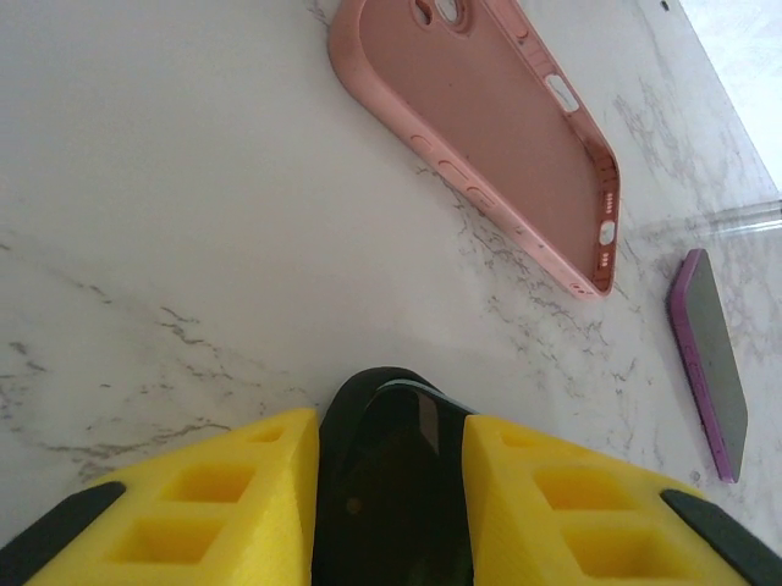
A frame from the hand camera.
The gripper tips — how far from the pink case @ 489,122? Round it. 11 centimetres
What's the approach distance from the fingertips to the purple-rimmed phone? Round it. 17 centimetres
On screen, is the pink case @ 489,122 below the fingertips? no
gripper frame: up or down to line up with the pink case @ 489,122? up
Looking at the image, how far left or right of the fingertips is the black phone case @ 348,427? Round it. left by 1 centimetre
